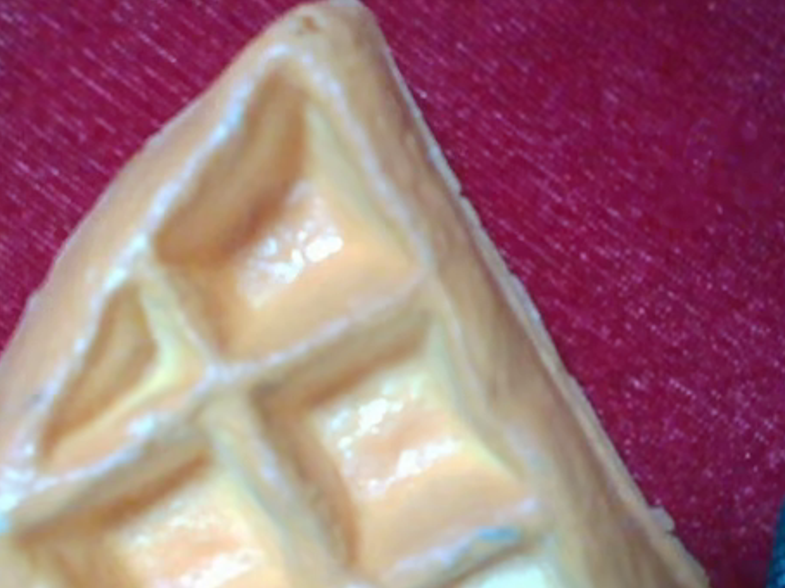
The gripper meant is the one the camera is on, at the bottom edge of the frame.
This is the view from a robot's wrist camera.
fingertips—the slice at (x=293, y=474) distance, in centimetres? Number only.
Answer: 3.2
